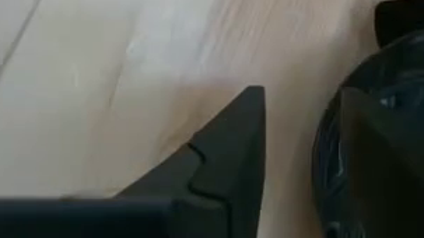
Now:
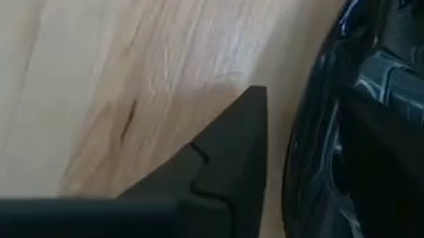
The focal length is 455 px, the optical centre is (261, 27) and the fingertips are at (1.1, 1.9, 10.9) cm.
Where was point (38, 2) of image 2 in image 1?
[125, 41]
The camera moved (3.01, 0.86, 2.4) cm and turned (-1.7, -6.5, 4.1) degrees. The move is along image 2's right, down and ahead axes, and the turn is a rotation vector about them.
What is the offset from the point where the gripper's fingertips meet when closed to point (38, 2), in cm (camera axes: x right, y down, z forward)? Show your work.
Match in image 1: (125, 41)
Lens distortion: small
Corrected for the turn = (125, 41) rotated by (1.7, 6.5, -4.1) degrees = (180, 35)
Shift in x = 180 - 38 = 142 px
Pixels from centre = 180 - 261 = -81 px
Depth = (focal length · move right - pixels from centre · move ahead) / shift = (455 · 3.01 - (-81) · 2.4) / 142 = (1369.55 - (-194.4)) / 142 = 1563.95 / 142 = 11.0 cm
Right of the camera = (x - centre x) · depth / focal length = (38 - 261) · 11.0 / 455 = -5.4 cm
Down from the camera = (y - centre y) · depth / focal length = (2 - 27) · 11.0 / 455 = -0.6 cm
From the fingertips = (right, down, depth) - fingertips = (-5.4, -0.6, 11.0) - (1.1, 1.9, 10.9) = (-6.5, -2.5, 0.1) cm
Between the fingers? no
